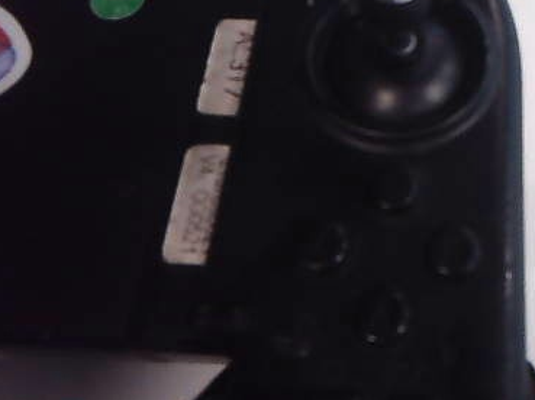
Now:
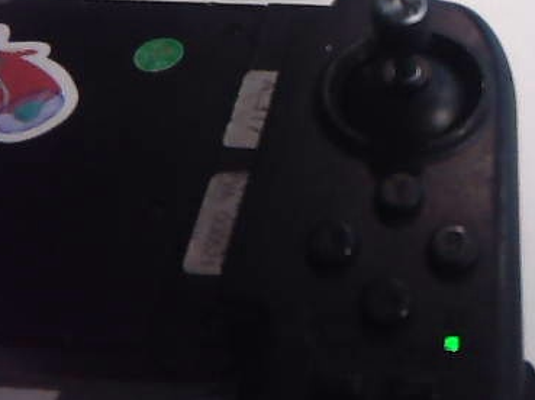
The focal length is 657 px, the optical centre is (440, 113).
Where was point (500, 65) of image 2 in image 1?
moved
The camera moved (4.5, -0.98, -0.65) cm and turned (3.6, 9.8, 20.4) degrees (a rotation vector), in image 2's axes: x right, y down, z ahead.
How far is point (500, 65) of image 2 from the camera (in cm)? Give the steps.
Match in image 1: it moved, so can't triangulate
Estimated depth ≈ 12.3 cm
